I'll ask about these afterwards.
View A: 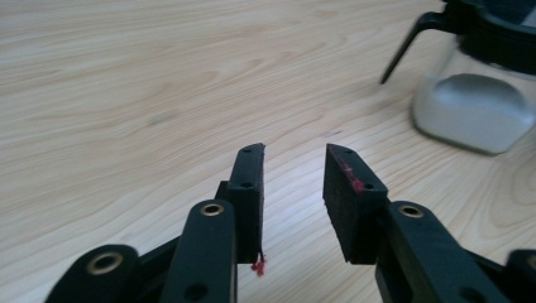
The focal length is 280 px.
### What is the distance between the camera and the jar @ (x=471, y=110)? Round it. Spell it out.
Nineteen centimetres

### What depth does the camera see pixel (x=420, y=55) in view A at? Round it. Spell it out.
Thirty-one centimetres

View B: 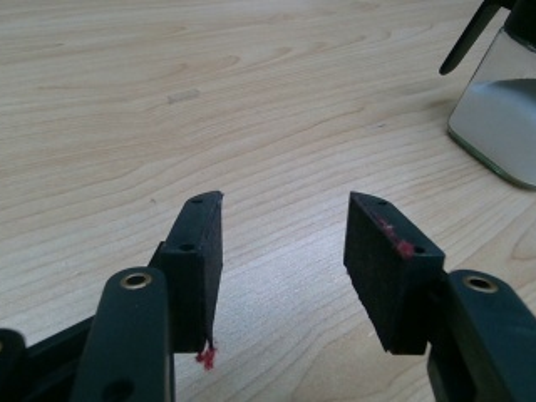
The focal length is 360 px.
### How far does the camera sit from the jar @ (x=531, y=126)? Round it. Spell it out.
Twenty centimetres

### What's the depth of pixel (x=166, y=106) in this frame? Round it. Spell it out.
Twenty-two centimetres

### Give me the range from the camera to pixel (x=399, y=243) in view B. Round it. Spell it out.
Eight centimetres

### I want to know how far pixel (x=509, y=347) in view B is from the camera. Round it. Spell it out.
Five centimetres

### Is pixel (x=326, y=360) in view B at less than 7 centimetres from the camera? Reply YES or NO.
NO

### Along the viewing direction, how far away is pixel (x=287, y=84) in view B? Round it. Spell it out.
Twenty-six centimetres

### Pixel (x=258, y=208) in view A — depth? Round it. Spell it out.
Eight centimetres

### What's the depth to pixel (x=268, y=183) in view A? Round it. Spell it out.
Seventeen centimetres

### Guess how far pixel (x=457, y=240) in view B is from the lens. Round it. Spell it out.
Eighteen centimetres

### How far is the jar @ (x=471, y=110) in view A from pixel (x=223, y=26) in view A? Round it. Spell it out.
Twenty-six centimetres

